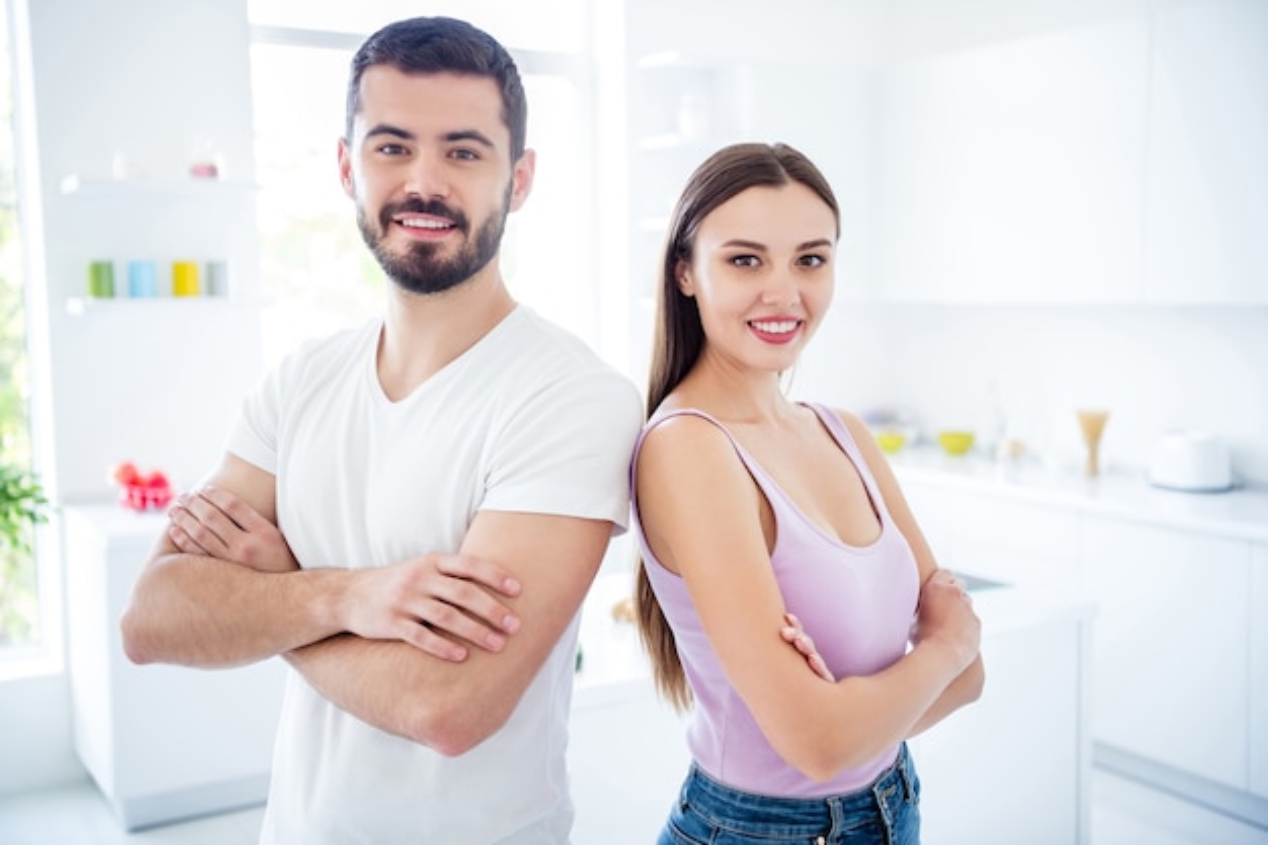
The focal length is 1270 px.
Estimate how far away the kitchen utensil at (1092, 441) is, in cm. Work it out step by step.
Endpoints: (1092, 409), (1092, 477)
Real size ~ 24.2 cm
Size in the image = 477 - 409 = 68 px
Distance = focal length * real size / size in the image = 1270 * 24.2 / 68 = 452.0 cm
